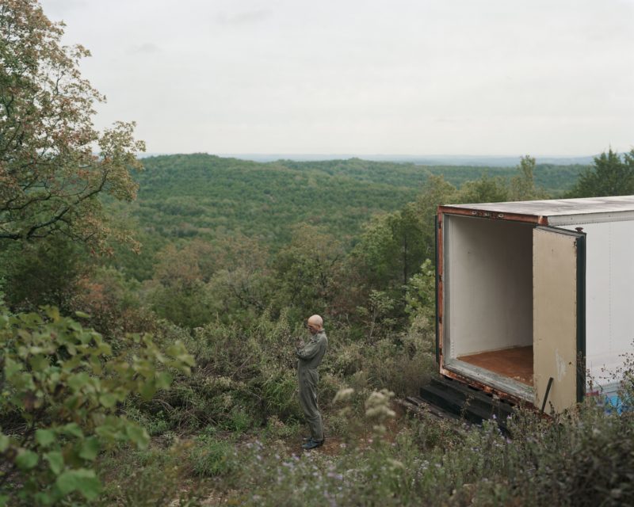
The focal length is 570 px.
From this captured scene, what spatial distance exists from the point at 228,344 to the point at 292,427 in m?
2.36

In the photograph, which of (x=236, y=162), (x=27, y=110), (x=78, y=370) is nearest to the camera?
(x=78, y=370)

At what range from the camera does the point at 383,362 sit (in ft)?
31.6

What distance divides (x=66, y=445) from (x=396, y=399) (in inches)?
197

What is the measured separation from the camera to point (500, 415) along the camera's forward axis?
641 centimetres

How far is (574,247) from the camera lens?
17.4ft

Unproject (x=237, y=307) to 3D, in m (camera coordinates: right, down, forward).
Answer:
(-2.34, 1.60, 16.81)

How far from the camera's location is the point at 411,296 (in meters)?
15.2

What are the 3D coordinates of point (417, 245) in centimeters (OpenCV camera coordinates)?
(284, -21, 1617)

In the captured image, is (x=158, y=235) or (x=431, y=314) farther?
(x=158, y=235)

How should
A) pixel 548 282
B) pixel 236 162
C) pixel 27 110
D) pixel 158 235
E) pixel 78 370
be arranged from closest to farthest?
pixel 548 282 → pixel 78 370 → pixel 27 110 → pixel 158 235 → pixel 236 162

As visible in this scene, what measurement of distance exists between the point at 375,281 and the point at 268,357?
759 cm

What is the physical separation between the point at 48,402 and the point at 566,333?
4.52m

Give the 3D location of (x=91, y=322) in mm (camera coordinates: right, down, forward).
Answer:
(-4690, 1443, 11883)

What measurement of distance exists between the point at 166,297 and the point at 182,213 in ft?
101

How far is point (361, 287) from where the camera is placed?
15102 millimetres

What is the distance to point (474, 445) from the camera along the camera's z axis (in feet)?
15.8

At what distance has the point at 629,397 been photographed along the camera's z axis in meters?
4.81

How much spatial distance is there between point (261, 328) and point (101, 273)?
13.1 meters

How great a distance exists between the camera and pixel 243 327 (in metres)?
11.6

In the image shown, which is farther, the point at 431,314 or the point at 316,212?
the point at 316,212

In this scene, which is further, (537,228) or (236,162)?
(236,162)

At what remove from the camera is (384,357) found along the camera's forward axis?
9953mm
